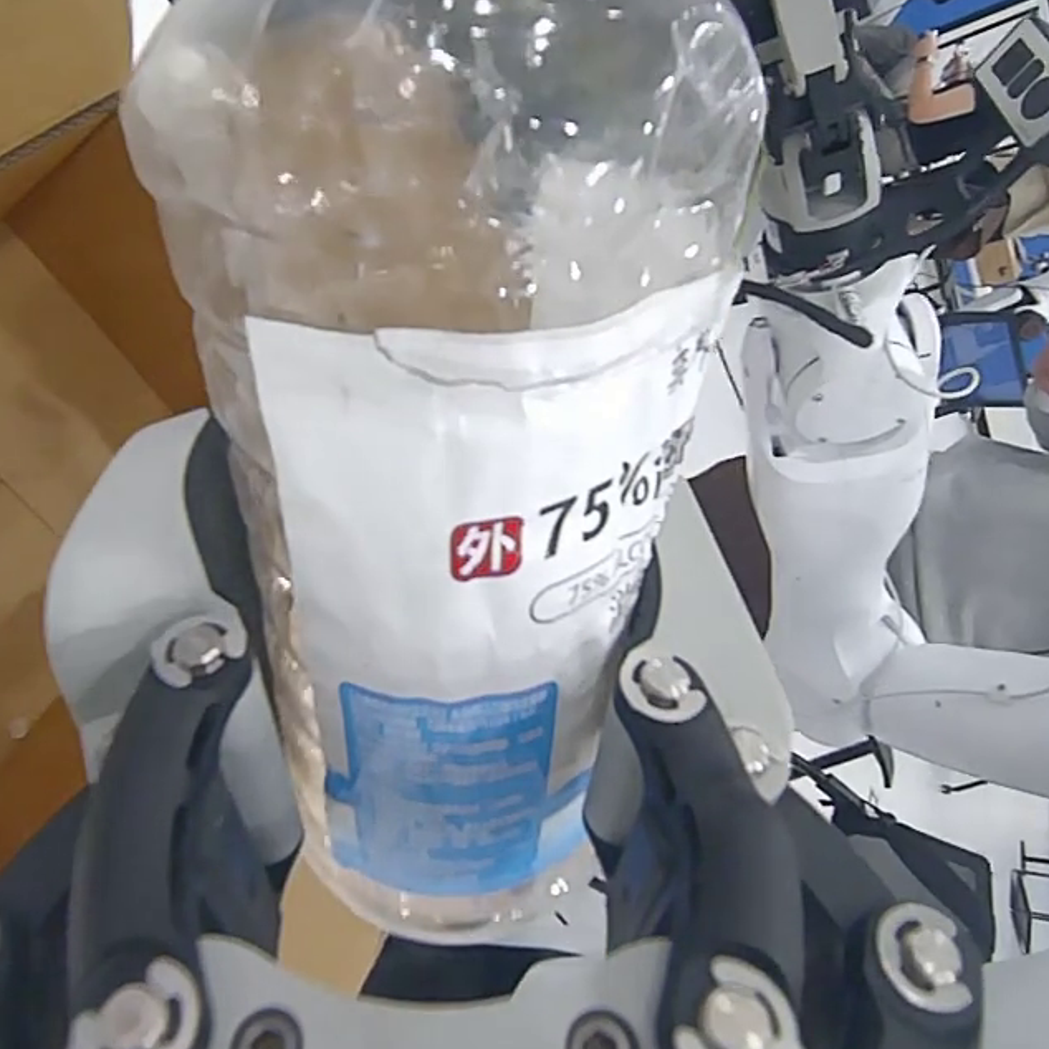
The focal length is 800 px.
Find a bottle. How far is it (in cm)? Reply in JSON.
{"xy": [435, 189], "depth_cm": 6.4}
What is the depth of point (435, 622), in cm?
8.6
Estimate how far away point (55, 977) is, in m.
0.070
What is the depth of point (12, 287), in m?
0.470
